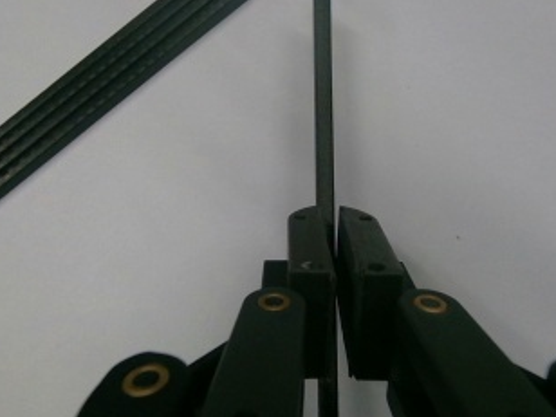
what is distance of point [80, 387] to the camera
0.123 m
what is distance of point [470, 91] to the camera
0.146 m
what is distance of point [437, 62] to the camera
0.151 m
what is distance of point [46, 101] to the camera
0.154 m
what is distance of point [403, 188] to the camera
0.135 m
what is distance of point [342, 260] to the camera
0.090 m
